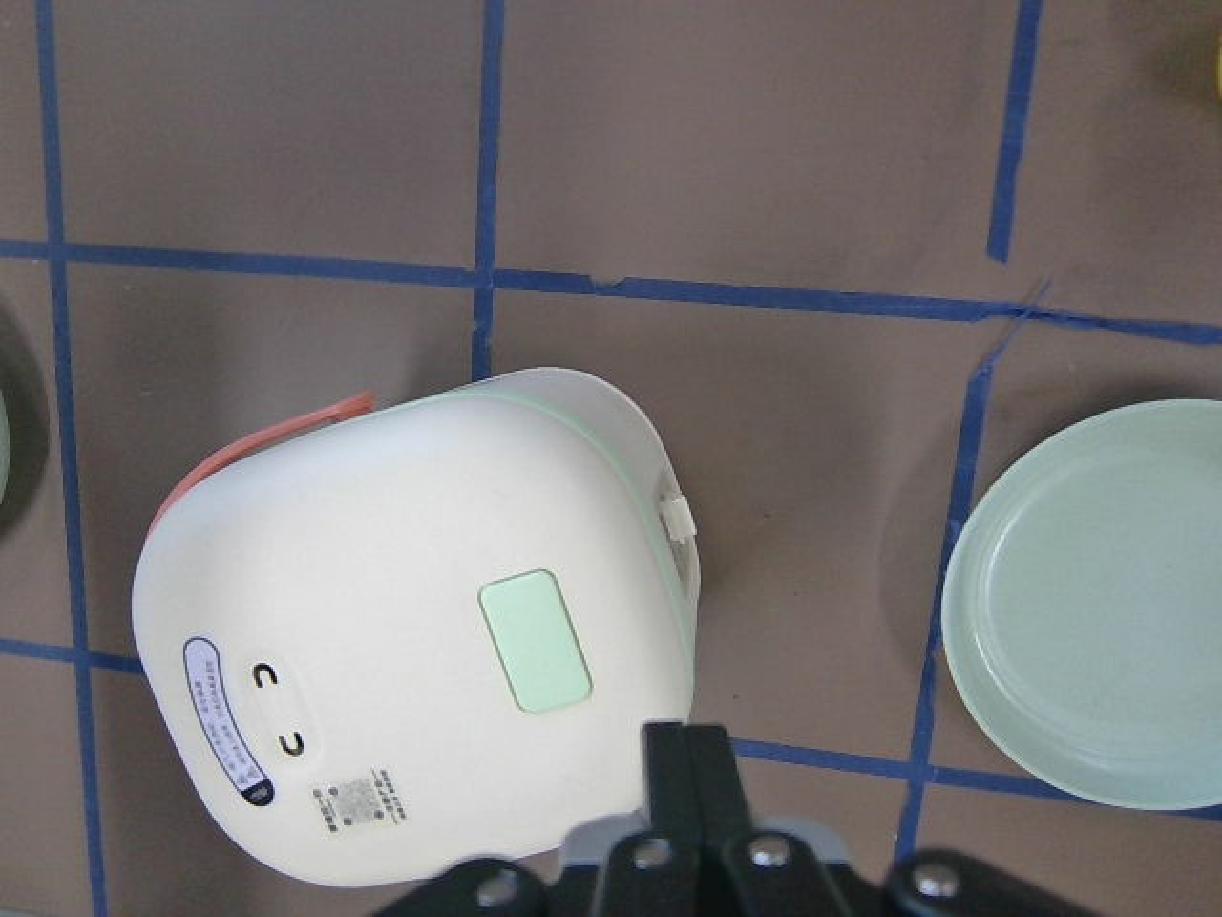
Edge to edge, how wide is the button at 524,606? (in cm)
2.5 centimetres
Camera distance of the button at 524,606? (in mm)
277 millimetres
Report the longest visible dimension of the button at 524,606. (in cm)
4.4 centimetres
